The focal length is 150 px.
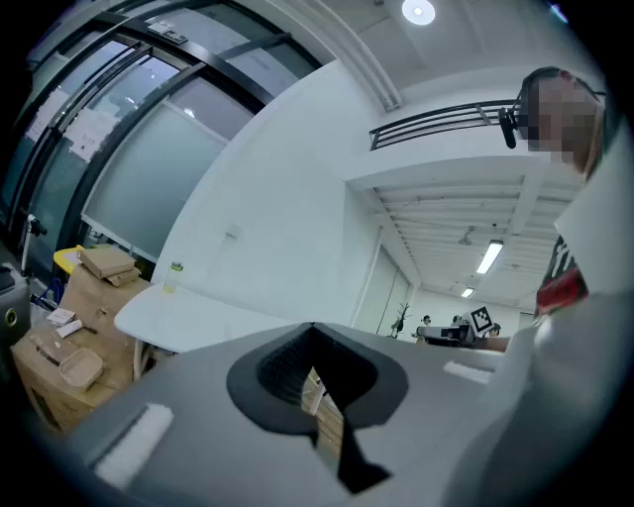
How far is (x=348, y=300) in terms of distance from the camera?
6.500ft

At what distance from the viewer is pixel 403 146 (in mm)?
1277

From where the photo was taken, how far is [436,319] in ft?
13.469

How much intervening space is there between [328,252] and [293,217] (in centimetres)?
56.2

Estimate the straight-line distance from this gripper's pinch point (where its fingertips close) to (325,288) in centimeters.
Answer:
158.6

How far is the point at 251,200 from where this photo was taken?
104.0 centimetres

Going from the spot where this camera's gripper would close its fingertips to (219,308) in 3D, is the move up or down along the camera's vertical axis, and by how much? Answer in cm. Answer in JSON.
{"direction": "down", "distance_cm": 30.7}

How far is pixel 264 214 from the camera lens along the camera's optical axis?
111.9cm

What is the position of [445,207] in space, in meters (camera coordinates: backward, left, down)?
(-1.599, -1.791, -0.579)

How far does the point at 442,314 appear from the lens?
407.7cm

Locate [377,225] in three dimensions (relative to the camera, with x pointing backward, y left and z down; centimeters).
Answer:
(-236.9, -108.2, -41.6)

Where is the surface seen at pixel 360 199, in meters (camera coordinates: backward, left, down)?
(-1.943, -0.642, -0.695)

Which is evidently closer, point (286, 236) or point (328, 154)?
point (286, 236)

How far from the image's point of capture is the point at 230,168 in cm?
90.6

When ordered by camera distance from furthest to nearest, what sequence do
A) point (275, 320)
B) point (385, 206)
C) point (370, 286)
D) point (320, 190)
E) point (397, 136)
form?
1. point (370, 286)
2. point (385, 206)
3. point (397, 136)
4. point (320, 190)
5. point (275, 320)

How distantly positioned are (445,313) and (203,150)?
7131mm

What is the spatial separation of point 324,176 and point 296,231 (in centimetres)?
68.1

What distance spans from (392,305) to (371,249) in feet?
8.333

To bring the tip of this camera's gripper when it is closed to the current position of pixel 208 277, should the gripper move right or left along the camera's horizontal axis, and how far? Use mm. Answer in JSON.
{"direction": "left", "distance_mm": 724}

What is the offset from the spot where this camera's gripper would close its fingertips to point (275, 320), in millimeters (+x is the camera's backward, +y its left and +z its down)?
(-938, 290, 478)

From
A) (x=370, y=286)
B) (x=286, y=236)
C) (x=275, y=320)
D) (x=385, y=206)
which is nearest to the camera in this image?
(x=275, y=320)

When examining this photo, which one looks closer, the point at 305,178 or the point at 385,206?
the point at 305,178

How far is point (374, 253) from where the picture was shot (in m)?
2.323

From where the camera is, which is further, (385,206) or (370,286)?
(370,286)

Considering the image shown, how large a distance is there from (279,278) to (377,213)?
5.490ft

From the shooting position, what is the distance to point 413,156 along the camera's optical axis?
1.143m

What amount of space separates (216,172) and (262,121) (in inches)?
23.92
